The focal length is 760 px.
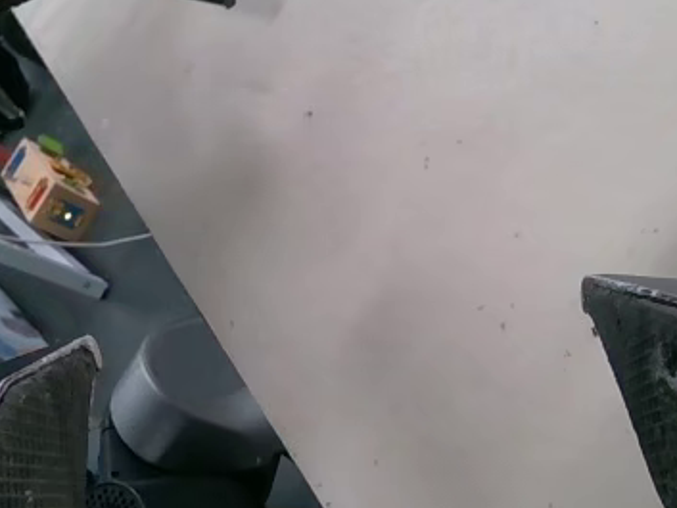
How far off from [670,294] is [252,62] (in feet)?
0.579

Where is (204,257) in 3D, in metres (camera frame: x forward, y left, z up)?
(0.211, 0.038, -0.001)

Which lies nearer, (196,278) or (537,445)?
(537,445)

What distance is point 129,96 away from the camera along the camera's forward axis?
10.67 inches

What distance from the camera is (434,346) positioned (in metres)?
0.158

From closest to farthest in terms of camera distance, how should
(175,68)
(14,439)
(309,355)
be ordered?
(14,439) → (309,355) → (175,68)

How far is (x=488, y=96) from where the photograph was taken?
0.585ft

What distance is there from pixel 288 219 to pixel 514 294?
0.069 meters

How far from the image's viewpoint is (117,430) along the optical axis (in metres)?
0.376

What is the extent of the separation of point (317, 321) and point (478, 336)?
0.137ft

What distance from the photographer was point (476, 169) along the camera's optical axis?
171 millimetres

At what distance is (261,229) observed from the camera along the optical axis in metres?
0.203

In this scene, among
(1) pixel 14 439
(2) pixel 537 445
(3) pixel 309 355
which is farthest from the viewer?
(3) pixel 309 355

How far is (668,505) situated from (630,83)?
0.099 meters

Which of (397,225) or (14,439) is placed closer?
(14,439)

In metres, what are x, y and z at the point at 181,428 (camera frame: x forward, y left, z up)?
(0.368, 0.078, -0.087)

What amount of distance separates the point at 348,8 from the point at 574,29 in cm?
7.2

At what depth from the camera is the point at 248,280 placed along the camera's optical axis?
0.648 ft

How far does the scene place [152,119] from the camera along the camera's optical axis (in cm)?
25.6

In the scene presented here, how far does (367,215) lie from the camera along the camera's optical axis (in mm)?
184

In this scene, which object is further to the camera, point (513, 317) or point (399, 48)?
point (399, 48)

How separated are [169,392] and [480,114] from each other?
248 millimetres

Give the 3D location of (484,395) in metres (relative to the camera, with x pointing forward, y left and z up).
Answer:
(0.147, -0.028, -0.027)
